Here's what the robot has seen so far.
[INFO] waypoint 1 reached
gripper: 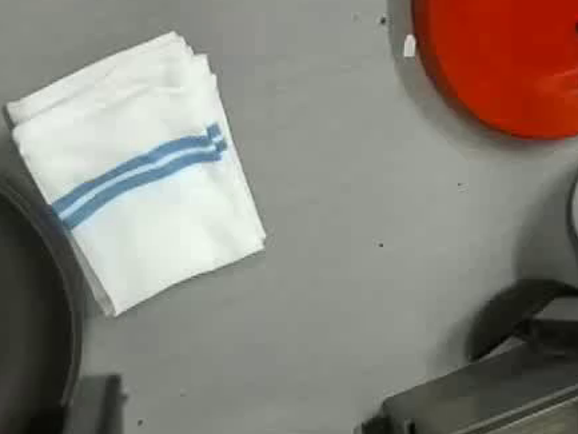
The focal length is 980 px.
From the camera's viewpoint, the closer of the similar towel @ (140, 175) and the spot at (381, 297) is the similar towel @ (140, 175).
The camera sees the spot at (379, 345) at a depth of eight hundred thirty-eight millimetres.
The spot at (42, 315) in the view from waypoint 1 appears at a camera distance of six hundred eighty-six millimetres.
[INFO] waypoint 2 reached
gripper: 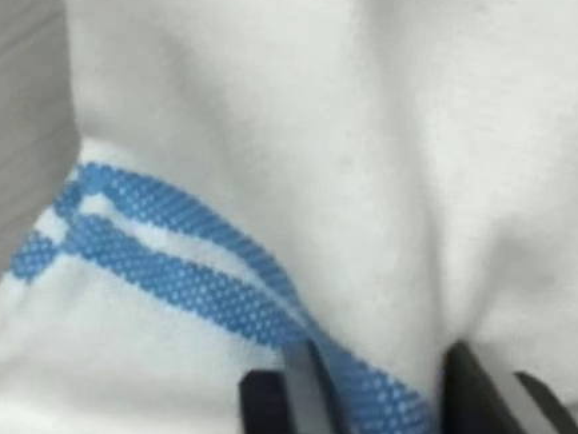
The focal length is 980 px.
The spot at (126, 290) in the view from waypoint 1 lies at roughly seven hundred eleven millimetres from the camera.
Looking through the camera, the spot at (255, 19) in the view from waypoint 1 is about seven hundred seventeen millimetres away.
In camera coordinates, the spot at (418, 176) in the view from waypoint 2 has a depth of one hundred fifty-two millimetres.
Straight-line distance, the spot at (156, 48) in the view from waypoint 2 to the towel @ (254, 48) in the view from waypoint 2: nineteen millimetres.
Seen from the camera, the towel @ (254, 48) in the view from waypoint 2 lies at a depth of one hundred forty-seven millimetres.
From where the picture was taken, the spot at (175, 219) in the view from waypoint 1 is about seven hundred fourteen millimetres away.
